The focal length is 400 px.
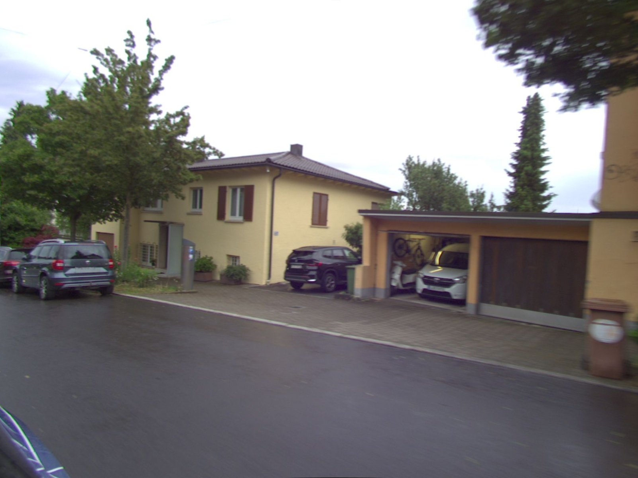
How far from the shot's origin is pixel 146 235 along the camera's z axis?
2263 centimetres

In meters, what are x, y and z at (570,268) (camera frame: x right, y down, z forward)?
(6.05, 0.69, 9.28)

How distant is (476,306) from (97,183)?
13873mm

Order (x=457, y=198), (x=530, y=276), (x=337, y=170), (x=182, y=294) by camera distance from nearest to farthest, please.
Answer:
(x=530, y=276) < (x=182, y=294) < (x=457, y=198) < (x=337, y=170)

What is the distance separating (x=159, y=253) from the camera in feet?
69.5

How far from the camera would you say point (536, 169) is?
66.7ft

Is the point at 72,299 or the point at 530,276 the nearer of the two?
the point at 530,276

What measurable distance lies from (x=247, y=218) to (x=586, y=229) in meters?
12.3

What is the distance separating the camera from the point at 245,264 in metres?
17.1

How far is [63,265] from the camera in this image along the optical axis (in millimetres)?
11339

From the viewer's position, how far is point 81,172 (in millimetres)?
14630

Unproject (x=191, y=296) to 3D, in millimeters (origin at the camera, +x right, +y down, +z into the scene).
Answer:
(-4104, 1799, 13089)

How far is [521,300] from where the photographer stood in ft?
32.8

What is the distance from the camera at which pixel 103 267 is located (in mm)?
12121

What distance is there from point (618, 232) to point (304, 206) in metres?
12.5

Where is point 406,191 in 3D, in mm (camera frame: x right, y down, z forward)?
(5178, -2753, 23187)

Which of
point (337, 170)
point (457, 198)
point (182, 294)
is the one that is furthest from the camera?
point (337, 170)

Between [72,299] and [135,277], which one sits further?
[135,277]

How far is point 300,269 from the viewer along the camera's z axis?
1419 centimetres

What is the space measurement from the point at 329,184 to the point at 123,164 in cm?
903

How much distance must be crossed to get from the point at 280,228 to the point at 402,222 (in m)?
6.59

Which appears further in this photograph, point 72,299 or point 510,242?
point 72,299

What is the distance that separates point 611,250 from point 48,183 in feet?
61.5
